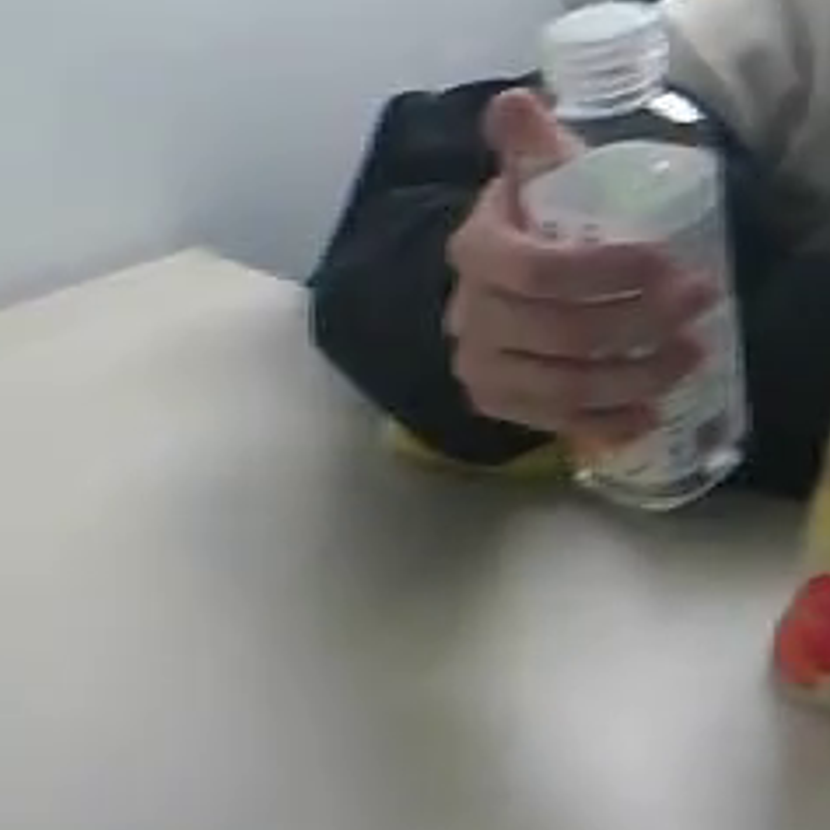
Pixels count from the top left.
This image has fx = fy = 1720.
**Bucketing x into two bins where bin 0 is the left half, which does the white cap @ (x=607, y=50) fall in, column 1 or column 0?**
Column 1.

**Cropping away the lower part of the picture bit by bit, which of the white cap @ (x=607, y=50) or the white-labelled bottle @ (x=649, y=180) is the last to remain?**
The white cap.

